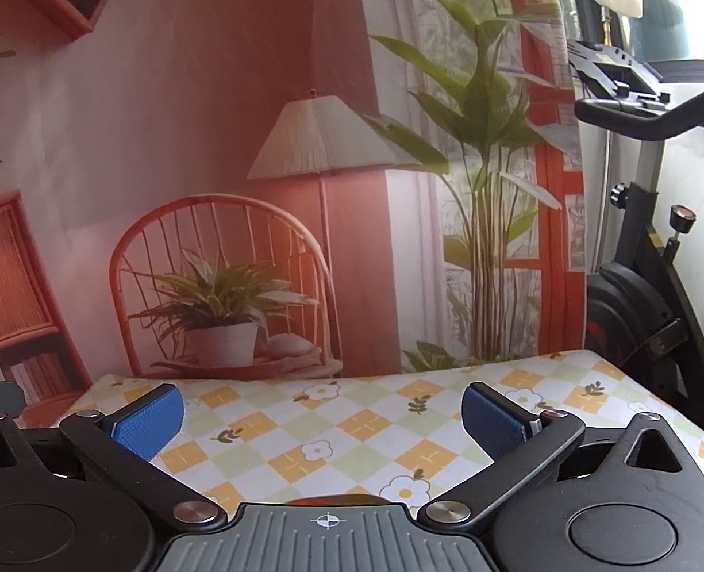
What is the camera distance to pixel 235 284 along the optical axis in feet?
2.45

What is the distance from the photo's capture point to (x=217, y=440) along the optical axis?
1.835 ft

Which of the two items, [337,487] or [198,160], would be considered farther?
[198,160]

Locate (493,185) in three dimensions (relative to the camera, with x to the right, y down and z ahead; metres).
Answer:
(0.254, -0.177, 0.722)

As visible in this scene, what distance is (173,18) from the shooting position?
55.6 centimetres

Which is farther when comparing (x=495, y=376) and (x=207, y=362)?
(x=207, y=362)

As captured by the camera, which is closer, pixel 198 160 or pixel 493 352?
pixel 198 160

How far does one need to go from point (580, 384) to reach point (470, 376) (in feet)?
0.59

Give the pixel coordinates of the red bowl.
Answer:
[320, 501]

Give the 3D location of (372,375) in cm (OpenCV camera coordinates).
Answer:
(4.0, 17.4, 83.0)

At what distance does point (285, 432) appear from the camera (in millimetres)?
572

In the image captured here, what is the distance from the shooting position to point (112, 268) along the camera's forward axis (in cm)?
69.3

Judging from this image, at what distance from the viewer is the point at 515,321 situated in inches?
31.47

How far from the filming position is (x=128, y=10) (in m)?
0.54

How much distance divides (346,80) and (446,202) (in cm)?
26.8

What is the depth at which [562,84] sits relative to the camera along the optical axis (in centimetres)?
66.7

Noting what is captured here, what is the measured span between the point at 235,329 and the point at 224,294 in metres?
0.07

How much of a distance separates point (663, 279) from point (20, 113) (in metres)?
1.23
